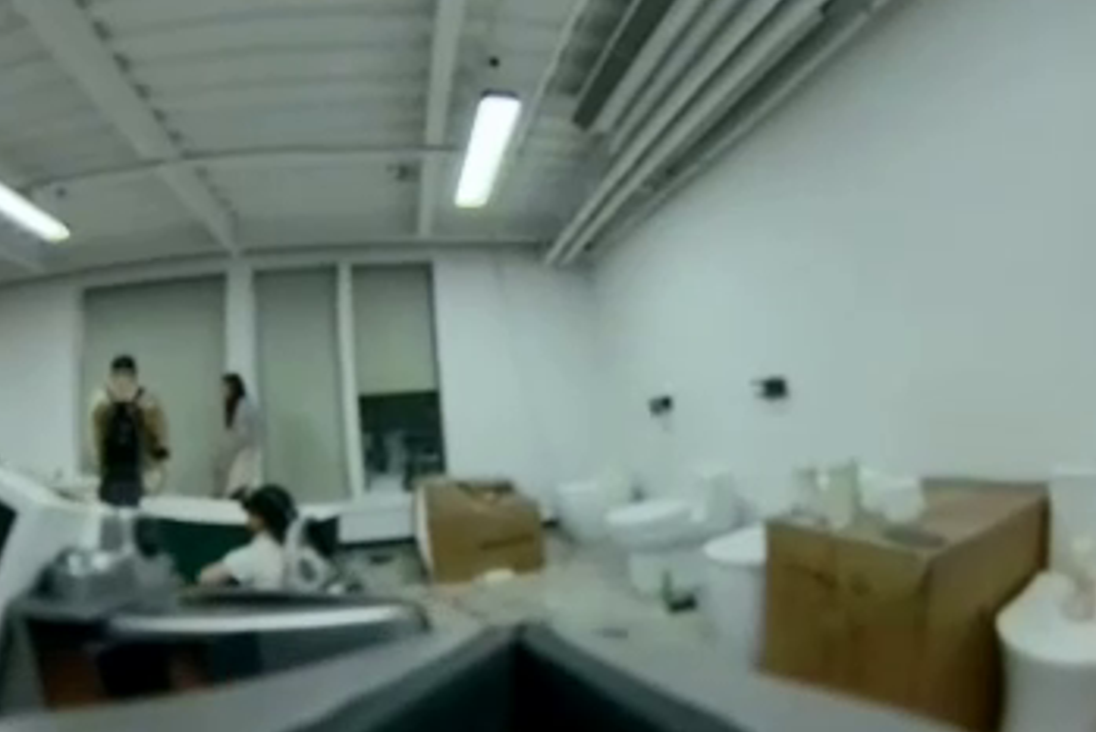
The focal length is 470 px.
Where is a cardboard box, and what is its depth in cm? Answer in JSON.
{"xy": [478, 526], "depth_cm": 306.4}
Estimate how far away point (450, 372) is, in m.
4.336
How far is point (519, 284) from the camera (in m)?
4.528
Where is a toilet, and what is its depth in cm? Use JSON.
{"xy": [661, 538], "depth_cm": 241.7}
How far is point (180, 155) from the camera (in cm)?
246.4
